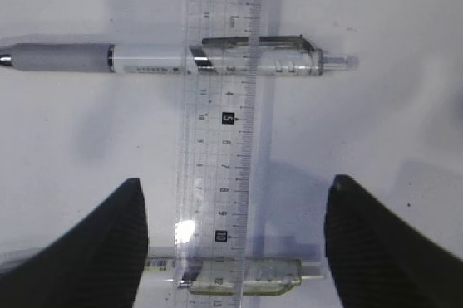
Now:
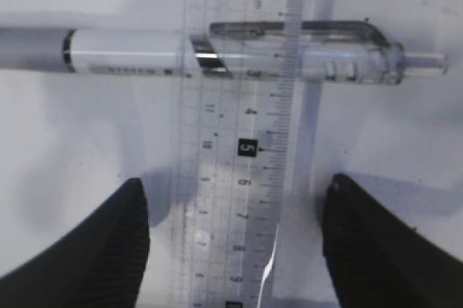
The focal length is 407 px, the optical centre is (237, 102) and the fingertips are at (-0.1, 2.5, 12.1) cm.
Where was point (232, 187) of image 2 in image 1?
[218, 146]
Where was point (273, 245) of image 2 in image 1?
[247, 186]
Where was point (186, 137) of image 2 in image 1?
[187, 112]
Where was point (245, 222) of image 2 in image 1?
[228, 171]
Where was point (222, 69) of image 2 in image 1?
[210, 67]
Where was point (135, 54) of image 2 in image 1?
[155, 58]
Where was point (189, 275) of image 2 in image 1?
[189, 212]
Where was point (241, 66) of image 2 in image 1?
[222, 65]
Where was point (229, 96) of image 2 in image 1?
[215, 84]
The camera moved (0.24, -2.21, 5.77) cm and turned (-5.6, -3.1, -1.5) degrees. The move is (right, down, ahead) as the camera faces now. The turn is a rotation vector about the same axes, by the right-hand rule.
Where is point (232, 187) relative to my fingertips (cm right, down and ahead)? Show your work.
Same point in image 1: (218, 146)
Lens distortion: small
With the camera's turn undone = (218, 146) rotated by (5.6, 3.1, 1.5) degrees = (239, 106)
Disparity in y = 106 - 187 = -81 px
Pixels from centre = 106 - 102 = 4 px
Depth = (focal length * move down - pixels from centre * move ahead) / disparity = (407 * (-2.21) - 4 * 5.77) / (-81) = (-899.47 - 23.08) / (-81) = -922.55 / (-81) = 11.4 cm
Right of the camera = (x - centre x) * depth / focal length = (232 - 237) * 11.4 / 407 = -0.1 cm
Down from the camera = (y - centre y) * depth / focal length = (187 - 102) * 11.4 / 407 = 2.4 cm
From the fingertips = (right, down, depth) - fingertips = (-0.1, 2.4, 11.4) - (-0.1, 2.5, 12.1) = (0.0, -0.1, -0.7) cm
Is that point where the fingertips would close? yes
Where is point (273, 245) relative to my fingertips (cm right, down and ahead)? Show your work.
Same point in image 1: (247, 186)
Lens distortion: small
With the camera's turn undone = (247, 186) rotated by (5.6, 3.1, 1.5) degrees = (267, 146)
Disparity in y = 146 - 245 = -99 px
Pixels from centre = 146 - 102 = 44 px
Depth = (focal length * move down - pixels from centre * move ahead) / disparity = (407 * (-2.21) - 44 * 5.77) / (-99) = (-899.47 - 253.88) / (-99) = -1153.35 / (-99) = 11.6 cm
Right of the camera = (x - centre x) * depth / focal length = (273 - 237) * 11.6 / 407 = 1.0 cm
Down from the camera = (y - centre y) * depth / focal length = (245 - 102) * 11.6 / 407 = 4.1 cm
From the fingertips = (right, down, depth) - fingertips = (1.0, 4.1, 11.6) - (-0.1, 2.5, 12.1) = (1.1, 1.6, -0.5) cm
Is that point where the fingertips would close? maybe
